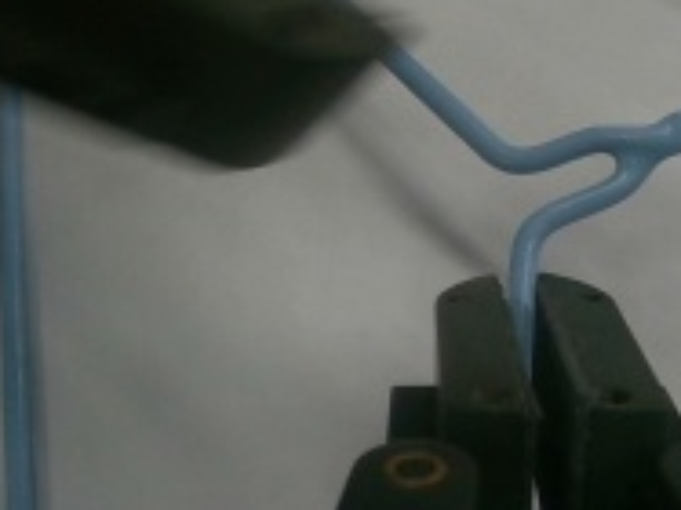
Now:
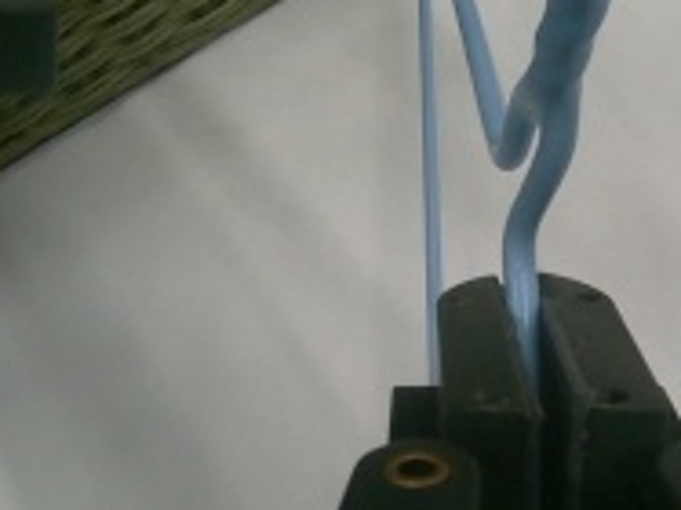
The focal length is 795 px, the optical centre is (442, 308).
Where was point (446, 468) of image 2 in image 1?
on the gripper
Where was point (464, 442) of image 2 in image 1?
on the gripper
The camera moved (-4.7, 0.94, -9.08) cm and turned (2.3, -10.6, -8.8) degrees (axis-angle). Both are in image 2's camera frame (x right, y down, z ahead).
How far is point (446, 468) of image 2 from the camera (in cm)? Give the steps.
Same point in image 1: it moves with the camera, so can't triangulate
Depth ≈ 7.3 cm
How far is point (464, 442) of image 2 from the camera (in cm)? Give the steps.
Same point in image 1: it moves with the camera, so can't triangulate
Depth ≈ 7.9 cm
